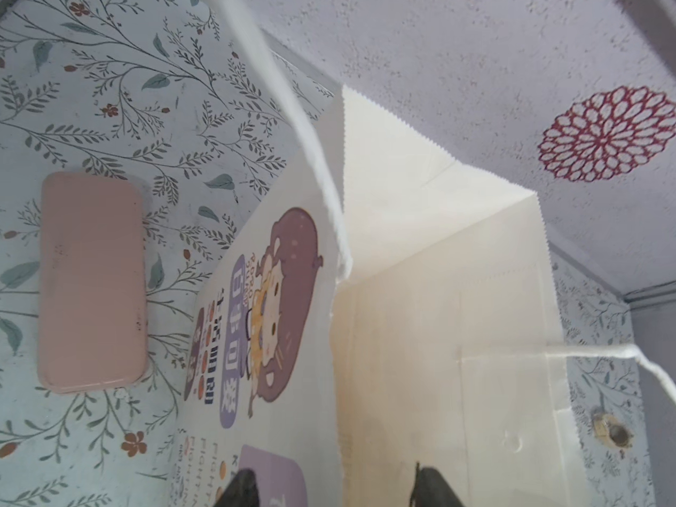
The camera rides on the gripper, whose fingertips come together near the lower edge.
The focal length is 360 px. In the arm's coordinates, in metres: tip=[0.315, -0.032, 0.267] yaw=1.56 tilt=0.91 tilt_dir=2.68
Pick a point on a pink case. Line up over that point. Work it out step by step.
Pink case: at (91, 346)
Where the gripper would land: (337, 491)
Offset right in the picture ≈ -0.081 m
Offset up in the picture ≈ 0.064 m
Picture right, in the arm's axes = (cos(yaw), sin(yaw)) = (cos(1.56), sin(1.56)) = (0.011, 1.000)
Picture up, in the arm's axes = (-sin(yaw), cos(yaw)) = (-1.000, 0.011)
Move = offset right × picture right + offset up × picture up = -0.081 × (0.011, 1.000) + 0.064 × (-1.000, 0.011) = (-0.065, -0.080) m
Goal = tip + move = (0.315, -0.032) + (-0.065, -0.080) = (0.250, -0.112) m
Distance to move = √((-0.065)² + (-0.080)²) = 0.103 m
Lined up before moving (within 0.02 m)? 0.103 ≥ 0.02, so no
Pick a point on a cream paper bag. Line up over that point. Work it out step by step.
Cream paper bag: at (483, 264)
Where the gripper would land: (337, 491)
Offset right in the picture ≈ 0.102 m
Offset up in the picture ≈ 0.087 m
Picture right, in the arm's axes = (cos(yaw), sin(yaw)) = (cos(1.56), sin(1.56)) = (0.011, 1.000)
Picture up, in the arm's axes = (-sin(yaw), cos(yaw)) = (-1.000, 0.011)
Move = offset right × picture right + offset up × picture up = 0.102 × (0.011, 1.000) + 0.087 × (-1.000, 0.011) = (-0.086, 0.103) m
Goal = tip + move = (0.315, -0.032) + (-0.086, 0.103) = (0.229, 0.071) m
Distance to move = √((-0.086)² + 0.103²) = 0.134 m
Lined up before moving (within 0.02 m)? 0.134 ≥ 0.02, so no
